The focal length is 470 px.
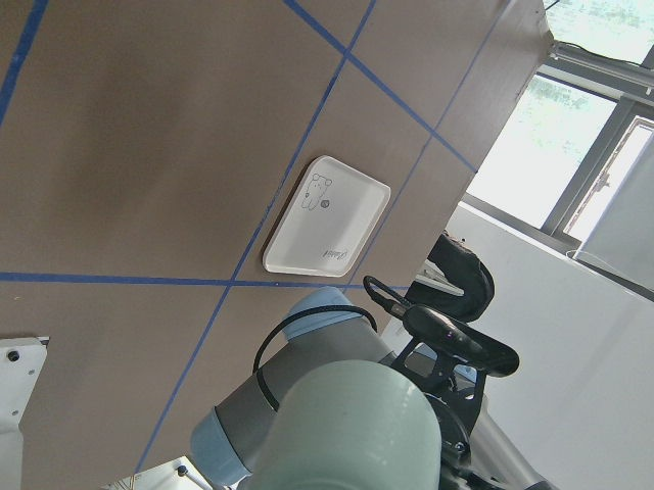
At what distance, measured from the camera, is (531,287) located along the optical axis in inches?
90.31

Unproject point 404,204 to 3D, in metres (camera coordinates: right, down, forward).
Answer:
(0.180, -0.099, 1.110)

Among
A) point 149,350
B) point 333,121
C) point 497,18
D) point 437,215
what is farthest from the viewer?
point 437,215

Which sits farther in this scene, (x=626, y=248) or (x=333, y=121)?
(x=626, y=248)

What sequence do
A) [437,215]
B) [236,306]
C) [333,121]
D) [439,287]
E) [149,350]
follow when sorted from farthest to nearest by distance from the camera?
[439,287], [437,215], [236,306], [333,121], [149,350]

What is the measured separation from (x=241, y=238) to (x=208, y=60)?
11.13 inches

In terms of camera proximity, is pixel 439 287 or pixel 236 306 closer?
pixel 236 306

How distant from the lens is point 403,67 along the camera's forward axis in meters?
0.819

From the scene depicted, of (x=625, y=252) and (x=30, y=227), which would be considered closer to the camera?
(x=30, y=227)

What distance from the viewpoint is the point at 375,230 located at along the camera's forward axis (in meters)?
1.073

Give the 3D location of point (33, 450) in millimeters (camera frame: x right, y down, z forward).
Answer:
(-396, 275, 636)

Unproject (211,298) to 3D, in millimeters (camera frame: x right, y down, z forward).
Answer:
(-184, 82, 754)

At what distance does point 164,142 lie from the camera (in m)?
0.542

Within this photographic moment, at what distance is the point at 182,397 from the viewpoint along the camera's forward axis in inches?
32.96

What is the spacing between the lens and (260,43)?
57.0 centimetres

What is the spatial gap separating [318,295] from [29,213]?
0.307m

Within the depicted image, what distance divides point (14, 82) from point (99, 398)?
0.459m

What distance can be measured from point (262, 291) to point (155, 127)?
0.400 m

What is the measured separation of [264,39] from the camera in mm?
573

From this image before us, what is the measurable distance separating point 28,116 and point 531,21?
3.608 ft

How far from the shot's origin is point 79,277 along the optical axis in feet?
1.808

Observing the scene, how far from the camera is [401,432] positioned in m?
0.236

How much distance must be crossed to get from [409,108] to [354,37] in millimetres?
251
